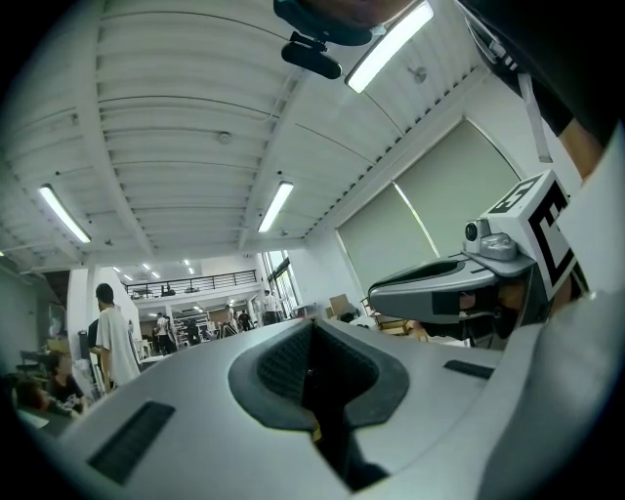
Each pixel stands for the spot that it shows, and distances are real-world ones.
Input: For the log: distance between point (205, 229) and point (305, 203)? Roughly is fine.
Output: About 7 ft.
Input: What depth would a depth sensor at the camera report for point (234, 190)? Roughly is fine.
Output: About 7 ft.
Input: What's the range from the camera to point (274, 170)? Roughly is fine.
Output: Maybe 7 ft.
